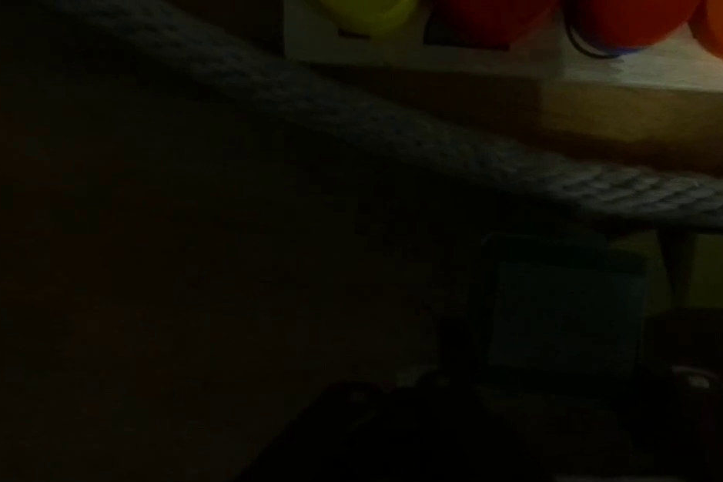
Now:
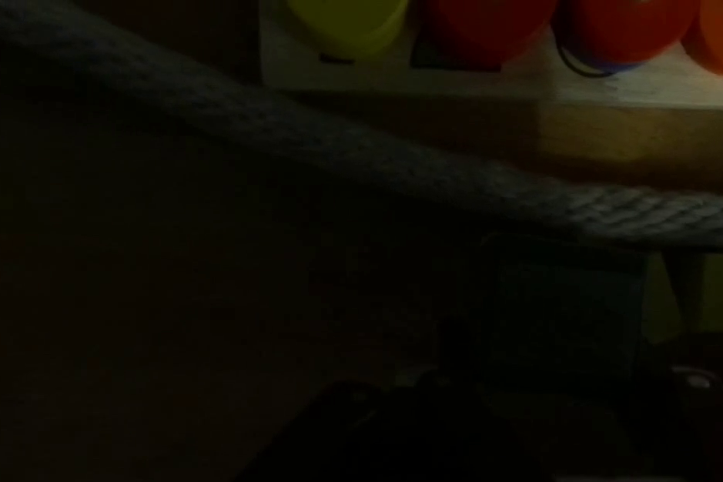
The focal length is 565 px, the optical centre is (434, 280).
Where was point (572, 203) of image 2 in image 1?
[570, 180]
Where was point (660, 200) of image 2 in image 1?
[657, 180]
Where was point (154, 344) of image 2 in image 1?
[182, 291]
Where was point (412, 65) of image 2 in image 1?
[424, 41]
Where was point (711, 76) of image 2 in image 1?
[717, 61]
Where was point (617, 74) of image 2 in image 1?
[622, 56]
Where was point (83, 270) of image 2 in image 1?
[121, 221]
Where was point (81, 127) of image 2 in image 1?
[119, 89]
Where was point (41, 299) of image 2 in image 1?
[84, 245]
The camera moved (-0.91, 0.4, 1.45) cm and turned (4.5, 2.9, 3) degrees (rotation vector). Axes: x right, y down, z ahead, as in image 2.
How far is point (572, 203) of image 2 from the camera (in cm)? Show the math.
In image 1: (570, 180)
Lens distortion: small
With the camera's turn undone = (570, 180) rotated by (-4.5, -2.9, -3) degrees = (535, 220)
Disparity in x = 535 − 572 = -37 px
Pixels from centre = 535 − 434 = 101 px
Depth = (focal length × move right − pixels from centre × move ahead) ÷ disparity = (565 × (-0.91) − 101 × 1.45) ÷ (-37) = (-514.15 − 146.45) ÷ (-37) = -660.6 ÷ (-37) = 17.9 cm
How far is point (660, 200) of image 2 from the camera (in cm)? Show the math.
In image 1: (657, 180)
Lens distortion: small
With the camera's turn undone = (657, 180) rotated by (-4.5, -2.9, -3) degrees = (618, 216)
Disparity in x = 618 − 660 = -42 px
Pixels from centre = 618 − 434 = 184 px
Depth = (focal length × move right − pixels from centre × move ahead) ÷ disparity = (565 × (-0.91) − 184 × 1.45) ÷ (-42) = (-514.15 − 266.8) ÷ (-42) = -780.95 ÷ (-42) = 18.6 cm
